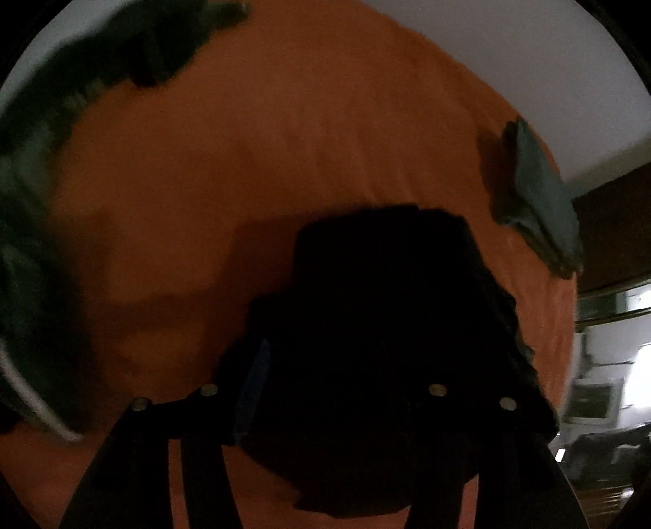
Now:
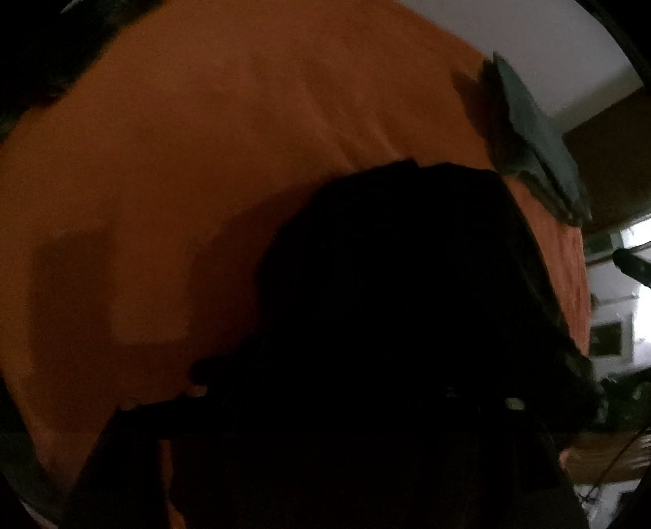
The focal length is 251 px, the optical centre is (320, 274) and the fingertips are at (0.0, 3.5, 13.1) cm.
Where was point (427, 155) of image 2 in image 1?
[436, 199]
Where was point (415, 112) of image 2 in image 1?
[435, 164]
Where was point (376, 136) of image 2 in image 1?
[399, 180]
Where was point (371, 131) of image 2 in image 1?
[396, 176]
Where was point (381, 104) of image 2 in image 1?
[410, 150]
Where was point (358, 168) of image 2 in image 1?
[381, 200]
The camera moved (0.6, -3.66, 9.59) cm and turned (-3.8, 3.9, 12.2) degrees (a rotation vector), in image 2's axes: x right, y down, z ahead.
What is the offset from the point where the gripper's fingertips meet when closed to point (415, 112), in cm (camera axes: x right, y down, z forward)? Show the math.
Same point in image 1: (435, 164)
Lens distortion: too large to triangulate
Estimated depth ≈ 20.3 cm
Right of the camera ≈ 9.6 cm
Down from the camera ≈ -16.5 cm
Offset = (right, down, depth) - fingertips = (9.6, -16.5, 20.3) - (0.0, 3.5, 13.1) = (9.6, -20.0, 7.2) cm
Would closing now pinch that exact spot? no
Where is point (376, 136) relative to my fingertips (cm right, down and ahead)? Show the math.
Same point in image 1: (399, 180)
Lens distortion: too large to triangulate
Estimated depth ≈ 17.8 cm
Right of the camera ≈ 4.5 cm
Down from the camera ≈ -11.2 cm
Offset = (right, down, depth) - fingertips = (4.5, -11.2, 17.8) - (0.0, 3.5, 13.1) = (4.5, -14.7, 4.7) cm
Would closing now pinch that exact spot? no
